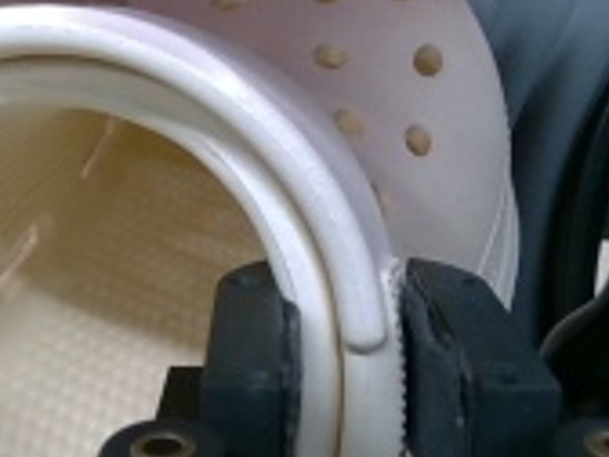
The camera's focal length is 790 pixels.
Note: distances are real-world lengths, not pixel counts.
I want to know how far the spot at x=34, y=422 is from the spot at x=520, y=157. The 3D distance between the spot at x=34, y=422 and the spot at x=520, y=157 comes to 149 mm.
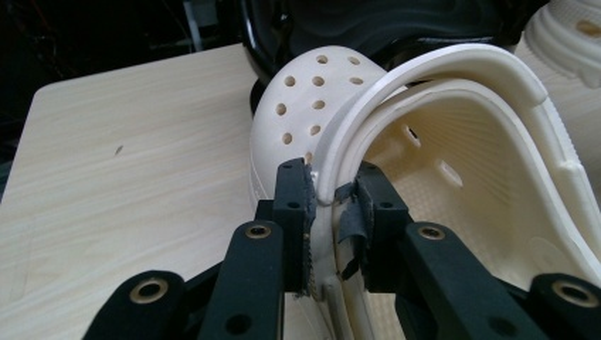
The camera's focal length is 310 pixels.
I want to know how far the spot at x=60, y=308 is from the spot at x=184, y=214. The 3D distance between the spot at x=60, y=308 and the spot at x=184, y=214 comes to 112 mm.
